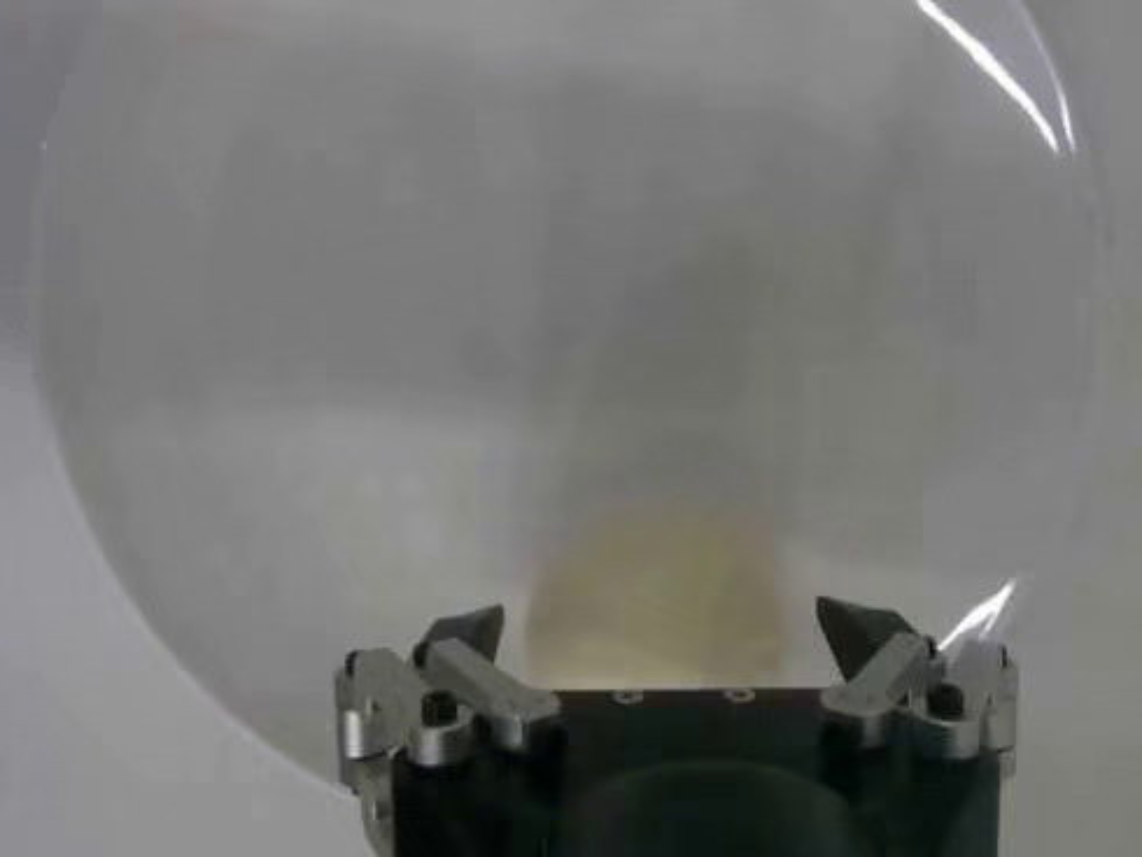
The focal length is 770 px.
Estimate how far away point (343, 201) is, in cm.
22.3
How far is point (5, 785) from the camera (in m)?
0.23
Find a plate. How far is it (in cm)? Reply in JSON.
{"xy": [462, 303], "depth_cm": 23.4}
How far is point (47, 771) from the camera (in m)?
0.23
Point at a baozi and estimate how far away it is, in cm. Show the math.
Position in the image: (660, 583)
Edge pixels: (531, 604), (777, 595)
Size in the image = √((777 − 531)² + (604 − 595)²) = 246 px
Physical size ≈ 8.2 cm
Distance = focal length × physical size ÷ size in the image = 770 × 8.2 ÷ 246 = 25.7 cm
